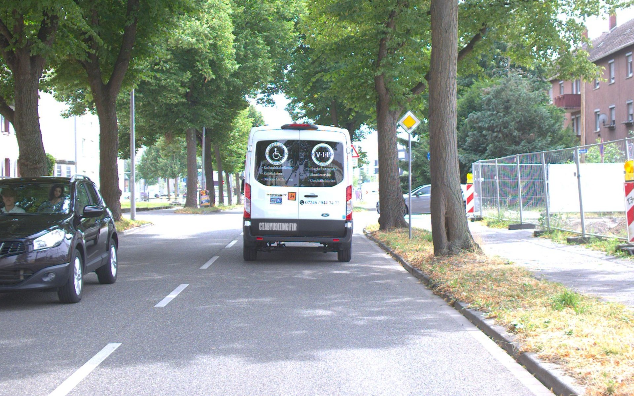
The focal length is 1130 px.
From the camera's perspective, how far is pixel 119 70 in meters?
35.3

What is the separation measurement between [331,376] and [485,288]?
618 cm

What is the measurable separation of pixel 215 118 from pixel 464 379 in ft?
171

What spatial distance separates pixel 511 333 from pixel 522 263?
8.21m

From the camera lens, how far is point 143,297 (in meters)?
14.7

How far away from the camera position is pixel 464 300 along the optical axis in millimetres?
13708

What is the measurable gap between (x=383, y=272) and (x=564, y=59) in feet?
43.9

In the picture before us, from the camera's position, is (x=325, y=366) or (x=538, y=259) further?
(x=538, y=259)

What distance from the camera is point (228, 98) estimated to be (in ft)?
192

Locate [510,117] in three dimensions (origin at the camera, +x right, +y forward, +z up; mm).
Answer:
(10083, 58336, 3924)

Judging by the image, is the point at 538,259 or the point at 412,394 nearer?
the point at 412,394

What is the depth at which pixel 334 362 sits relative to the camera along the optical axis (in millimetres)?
9462

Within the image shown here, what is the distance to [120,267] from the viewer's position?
1703 centimetres

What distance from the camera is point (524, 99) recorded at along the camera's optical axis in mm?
58428

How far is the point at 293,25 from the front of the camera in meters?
59.7

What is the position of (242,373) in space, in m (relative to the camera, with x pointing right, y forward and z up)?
(-0.56, 8.86, -1.40)

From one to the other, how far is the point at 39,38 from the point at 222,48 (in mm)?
30836

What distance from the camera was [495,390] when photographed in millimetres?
8208

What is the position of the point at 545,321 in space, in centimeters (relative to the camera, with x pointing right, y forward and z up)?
(223, 1092, -123)

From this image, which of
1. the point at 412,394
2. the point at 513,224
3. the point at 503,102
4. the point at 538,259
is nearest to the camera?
the point at 412,394

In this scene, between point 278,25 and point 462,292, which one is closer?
point 462,292

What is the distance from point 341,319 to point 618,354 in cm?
431

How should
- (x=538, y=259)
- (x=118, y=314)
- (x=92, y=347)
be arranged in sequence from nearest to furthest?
(x=92, y=347)
(x=118, y=314)
(x=538, y=259)
